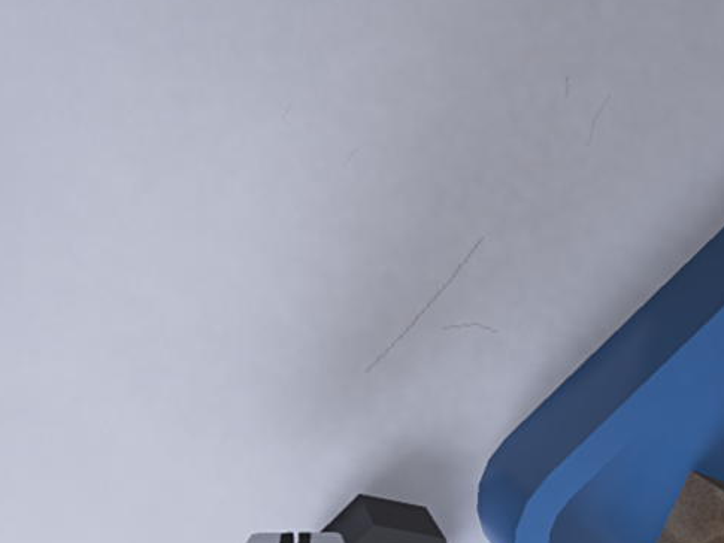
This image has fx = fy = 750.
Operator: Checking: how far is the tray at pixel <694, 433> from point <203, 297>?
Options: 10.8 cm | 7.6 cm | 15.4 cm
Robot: 10.8 cm
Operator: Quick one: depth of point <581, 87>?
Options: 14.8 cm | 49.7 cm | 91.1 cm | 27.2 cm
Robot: 14.8 cm
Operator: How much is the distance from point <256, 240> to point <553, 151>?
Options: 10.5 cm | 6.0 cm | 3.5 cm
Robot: 6.0 cm
